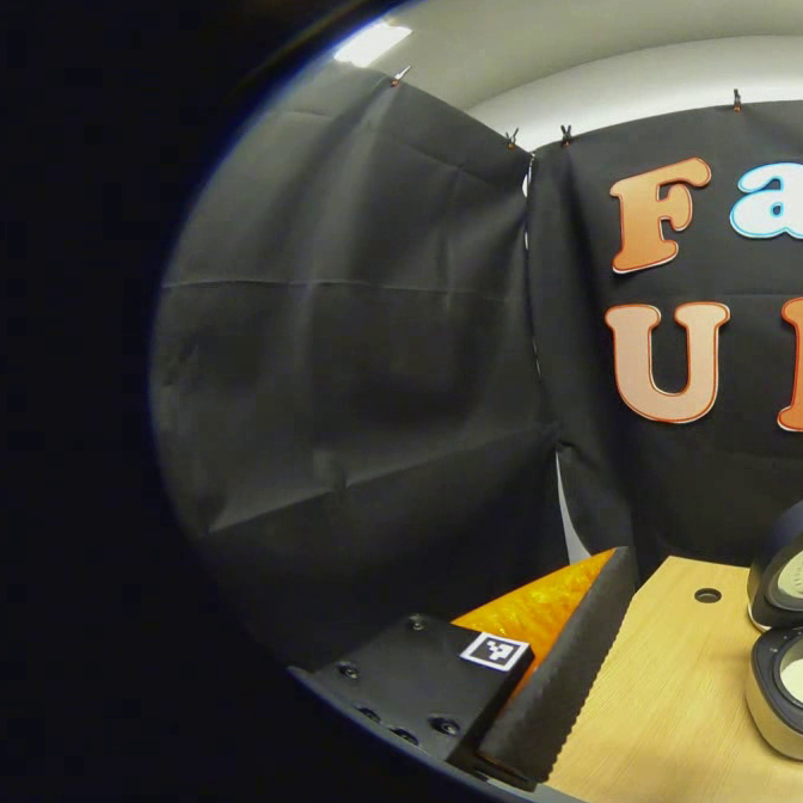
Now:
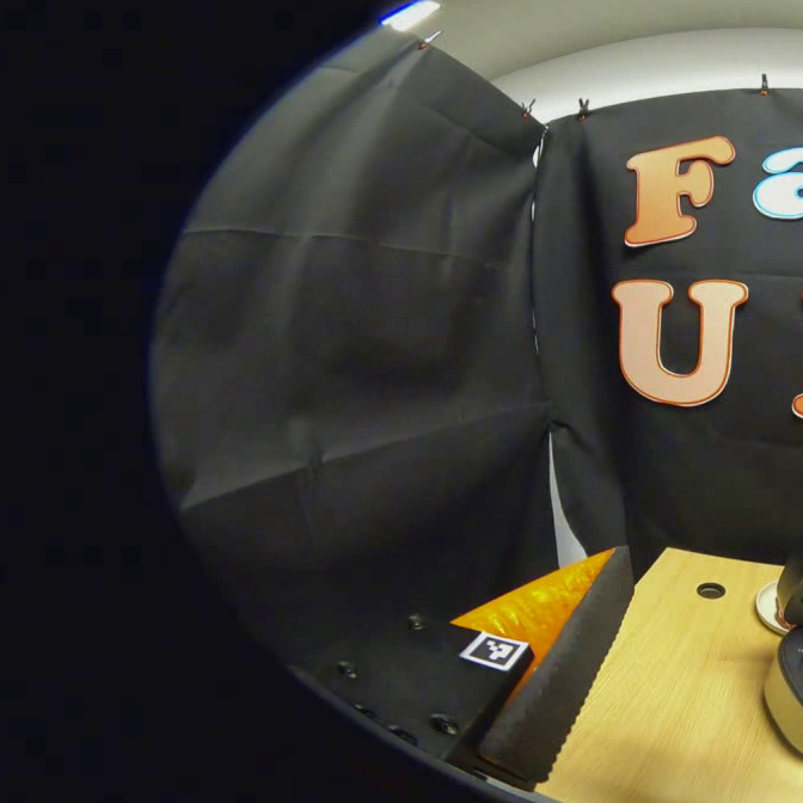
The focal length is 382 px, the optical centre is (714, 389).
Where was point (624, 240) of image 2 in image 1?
[612, 267]
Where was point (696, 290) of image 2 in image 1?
[681, 313]
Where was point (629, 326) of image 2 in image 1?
[622, 350]
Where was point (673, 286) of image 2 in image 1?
[660, 309]
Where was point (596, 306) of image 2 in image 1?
[592, 331]
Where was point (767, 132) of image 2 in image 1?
[741, 149]
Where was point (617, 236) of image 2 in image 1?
[605, 262]
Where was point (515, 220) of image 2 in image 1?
[509, 251]
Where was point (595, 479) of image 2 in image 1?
[602, 493]
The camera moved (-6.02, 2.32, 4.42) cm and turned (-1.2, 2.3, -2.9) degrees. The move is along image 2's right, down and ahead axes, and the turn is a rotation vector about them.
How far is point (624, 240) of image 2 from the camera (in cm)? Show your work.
Same point in image 1: (612, 267)
Lens distortion: too large to triangulate
Depth by eye ≈ 86.9 cm
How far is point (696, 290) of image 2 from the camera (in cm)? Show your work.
Same point in image 1: (681, 313)
Lens distortion: too large to triangulate
Depth by eye ≈ 83.1 cm
